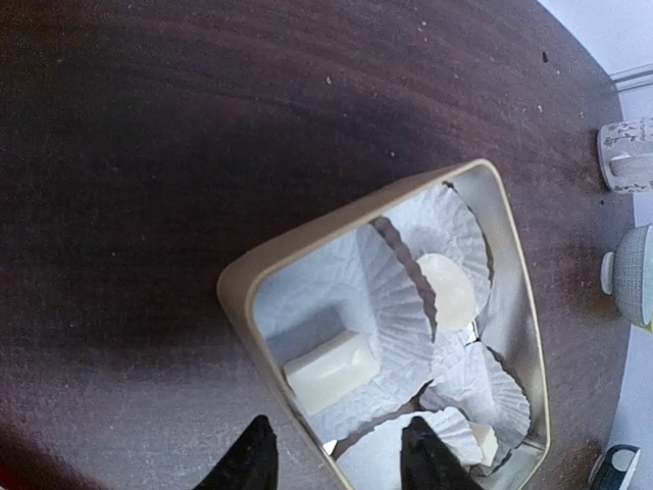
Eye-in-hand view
Tell me the distance from the camera to point (x=572, y=395). (Unit: millimeters) -> around 284 mm
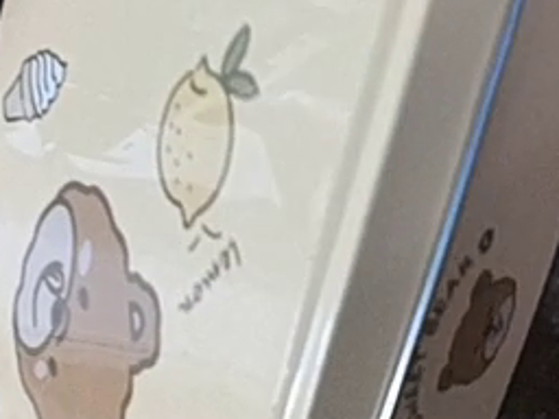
Tell me the distance from the camera to point (x=234, y=356). (Unit: millimeters) -> around 91 mm
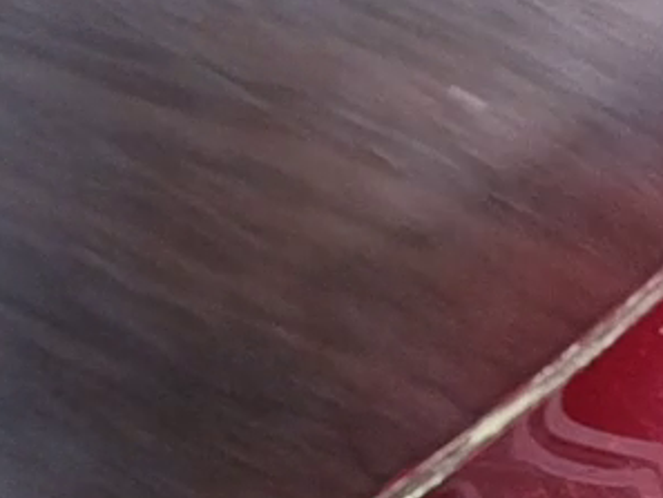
Tell me the distance from the camera to point (x=284, y=483). (Unit: millimeters) -> around 98 mm
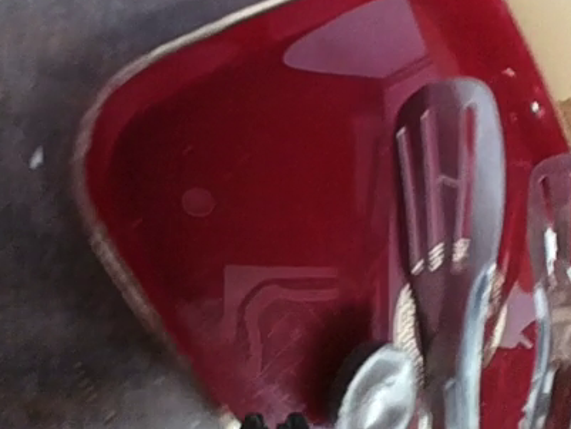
Tell me the distance from the camera to point (x=168, y=71). (Unit: millimeters) -> around 117 mm
